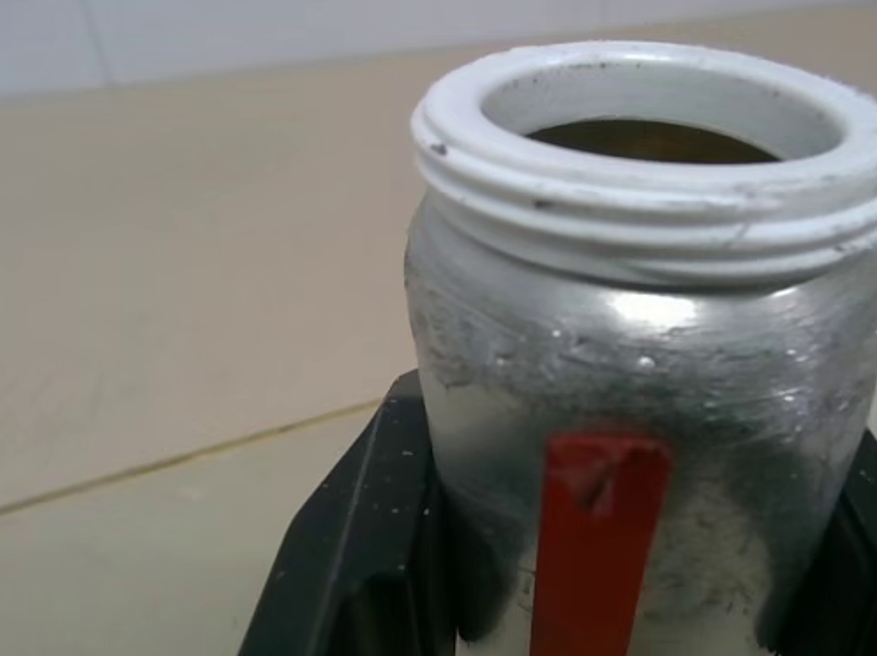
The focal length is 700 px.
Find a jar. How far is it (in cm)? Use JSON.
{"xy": [646, 270], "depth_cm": 5.1}
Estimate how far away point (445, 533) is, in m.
0.07
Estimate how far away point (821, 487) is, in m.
0.06
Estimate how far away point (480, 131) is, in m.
0.06
